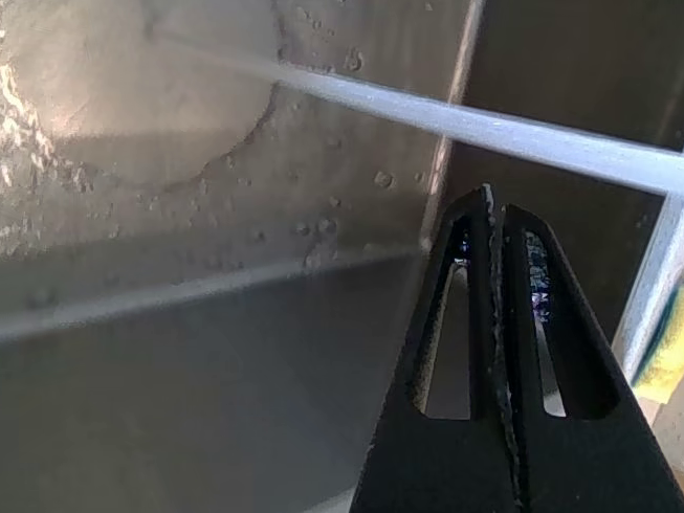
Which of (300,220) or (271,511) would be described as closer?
(271,511)

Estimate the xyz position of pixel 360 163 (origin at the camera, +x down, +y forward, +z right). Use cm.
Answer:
(-7.0, 52.4, 1.5)

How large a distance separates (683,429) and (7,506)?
1.658ft

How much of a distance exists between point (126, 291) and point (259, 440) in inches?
5.42

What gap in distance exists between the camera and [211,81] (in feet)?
1.397

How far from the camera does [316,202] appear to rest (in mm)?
517

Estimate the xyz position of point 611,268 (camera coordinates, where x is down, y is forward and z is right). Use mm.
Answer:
(9, 476, 194)

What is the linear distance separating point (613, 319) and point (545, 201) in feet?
0.332

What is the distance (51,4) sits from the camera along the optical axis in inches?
14.12

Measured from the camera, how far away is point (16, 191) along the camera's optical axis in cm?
39.1

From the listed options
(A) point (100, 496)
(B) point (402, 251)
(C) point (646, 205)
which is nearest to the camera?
(A) point (100, 496)

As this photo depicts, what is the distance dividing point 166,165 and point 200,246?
65mm

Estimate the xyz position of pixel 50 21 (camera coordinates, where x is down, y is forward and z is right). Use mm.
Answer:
(-119, 362, -146)

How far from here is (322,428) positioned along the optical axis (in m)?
0.415

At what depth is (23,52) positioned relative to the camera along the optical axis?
0.362 meters

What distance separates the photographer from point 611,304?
1.567 ft

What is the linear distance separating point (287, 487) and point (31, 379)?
15.5cm

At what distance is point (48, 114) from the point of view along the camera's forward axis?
38.2 cm

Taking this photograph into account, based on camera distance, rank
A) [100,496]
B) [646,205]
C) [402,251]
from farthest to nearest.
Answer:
[402,251]
[646,205]
[100,496]

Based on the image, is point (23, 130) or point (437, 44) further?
point (437, 44)

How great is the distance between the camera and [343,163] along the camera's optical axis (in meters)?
0.515

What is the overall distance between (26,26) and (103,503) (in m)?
0.237

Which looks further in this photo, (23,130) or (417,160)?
(417,160)
